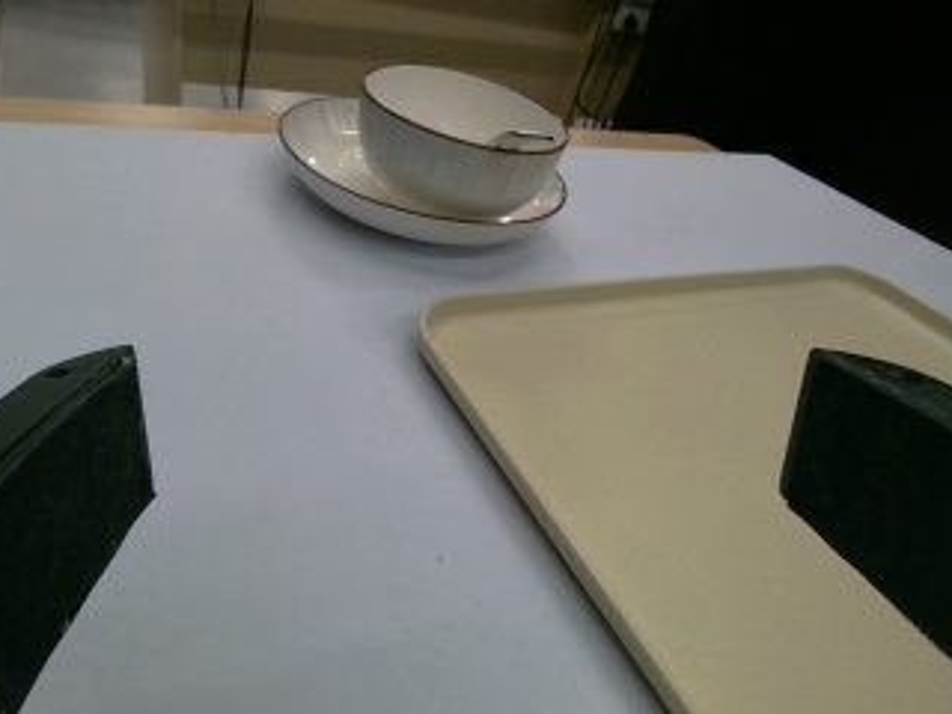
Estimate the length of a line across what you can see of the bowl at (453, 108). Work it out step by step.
Actual span: about 10.5 cm
Opposite edges: (361, 110), (553, 173)
Span in pixels = sqrt((553 - 361)^2 + (173 - 110)^2) = 202 px
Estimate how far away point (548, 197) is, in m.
0.39
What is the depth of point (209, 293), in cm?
29.1
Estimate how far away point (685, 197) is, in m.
0.53
